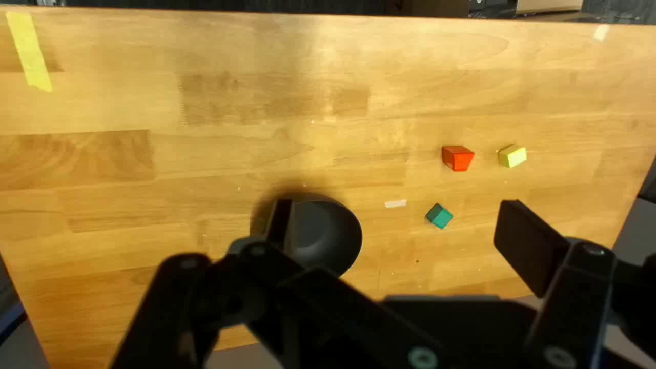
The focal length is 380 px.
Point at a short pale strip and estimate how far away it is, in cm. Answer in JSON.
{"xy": [395, 203], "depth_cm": 68.9}
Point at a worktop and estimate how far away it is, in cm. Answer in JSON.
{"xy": [246, 159], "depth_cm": 58.3}
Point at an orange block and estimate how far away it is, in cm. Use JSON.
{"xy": [457, 158], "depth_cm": 63.9}
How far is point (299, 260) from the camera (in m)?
0.66
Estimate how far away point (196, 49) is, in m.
0.50
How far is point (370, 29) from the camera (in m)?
0.54
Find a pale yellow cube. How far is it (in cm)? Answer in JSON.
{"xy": [513, 155], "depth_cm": 68.1}
